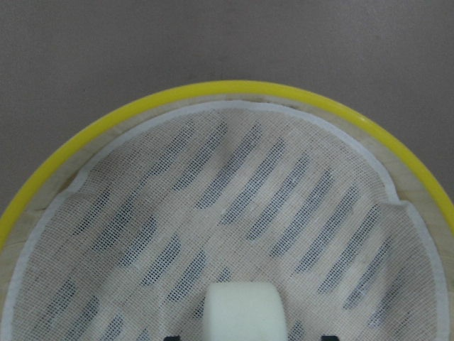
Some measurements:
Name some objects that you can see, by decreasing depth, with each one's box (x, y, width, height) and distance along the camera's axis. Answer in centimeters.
1. white mesh cloth: [1, 101, 448, 240]; 17.2 cm
2. yellow rimmed steamer basket: [0, 80, 454, 261]; 16.8 cm
3. white plastic block: [203, 282, 84, 59]; 13.8 cm

